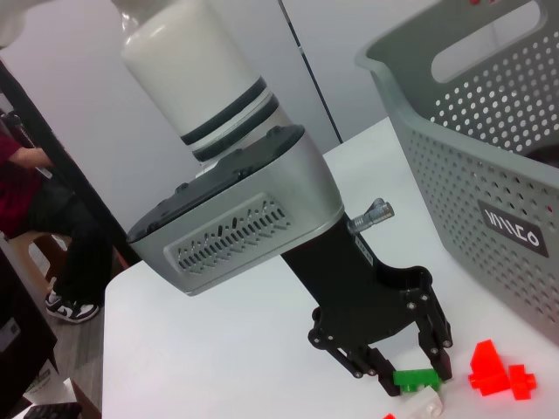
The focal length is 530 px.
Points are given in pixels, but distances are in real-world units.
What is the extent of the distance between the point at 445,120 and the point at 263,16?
17.68 inches

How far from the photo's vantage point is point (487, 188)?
31.1 cm

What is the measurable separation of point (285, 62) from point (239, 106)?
0.606 metres

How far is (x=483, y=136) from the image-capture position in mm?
479

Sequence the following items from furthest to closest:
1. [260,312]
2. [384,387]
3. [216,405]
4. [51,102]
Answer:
1. [51,102]
2. [260,312]
3. [216,405]
4. [384,387]

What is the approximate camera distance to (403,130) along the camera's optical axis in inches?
15.52

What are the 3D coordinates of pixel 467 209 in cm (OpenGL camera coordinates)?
(12.2, 0.2, -35.5)

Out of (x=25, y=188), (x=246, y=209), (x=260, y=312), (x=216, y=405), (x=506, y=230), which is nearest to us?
(x=246, y=209)

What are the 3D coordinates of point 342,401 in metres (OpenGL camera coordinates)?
(0.043, -0.141, -0.397)

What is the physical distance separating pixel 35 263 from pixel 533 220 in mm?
2519

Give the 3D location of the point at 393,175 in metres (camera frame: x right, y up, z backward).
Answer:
(0.130, 0.044, -0.635)

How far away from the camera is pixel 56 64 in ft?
2.464

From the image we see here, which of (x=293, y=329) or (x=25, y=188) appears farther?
(x=25, y=188)

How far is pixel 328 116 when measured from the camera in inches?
35.41

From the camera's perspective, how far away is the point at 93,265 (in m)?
2.234

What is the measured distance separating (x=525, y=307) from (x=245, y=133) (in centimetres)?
22.3

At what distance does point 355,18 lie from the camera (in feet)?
2.748

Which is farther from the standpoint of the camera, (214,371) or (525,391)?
(214,371)

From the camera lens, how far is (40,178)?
2.102 metres

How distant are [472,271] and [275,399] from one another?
0.187 metres

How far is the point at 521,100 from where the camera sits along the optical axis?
1.580 ft

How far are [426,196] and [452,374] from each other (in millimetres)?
138

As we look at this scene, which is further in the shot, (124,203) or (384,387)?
(124,203)
